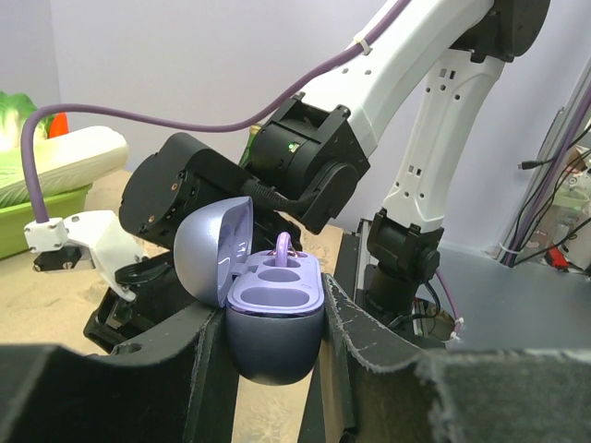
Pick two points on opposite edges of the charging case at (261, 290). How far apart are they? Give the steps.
Physical span ≈ 5.9 cm
Edges: (207, 206), (311, 367)
Span in pixels = √((311 − 207)² + (367 − 206)²) = 192 px
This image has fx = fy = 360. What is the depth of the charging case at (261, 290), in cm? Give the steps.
Distance from the camera = focal length × physical span ÷ span in pixels = 360 × 5.9 ÷ 192 = 11.1 cm
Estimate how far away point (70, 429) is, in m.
0.037
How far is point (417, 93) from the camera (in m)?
0.664
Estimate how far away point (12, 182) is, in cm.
42.9
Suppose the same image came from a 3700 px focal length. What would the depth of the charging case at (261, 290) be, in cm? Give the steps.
Distance from the camera = focal length × physical span ÷ span in pixels = 3700 × 5.9 ÷ 192 = 113.7 cm
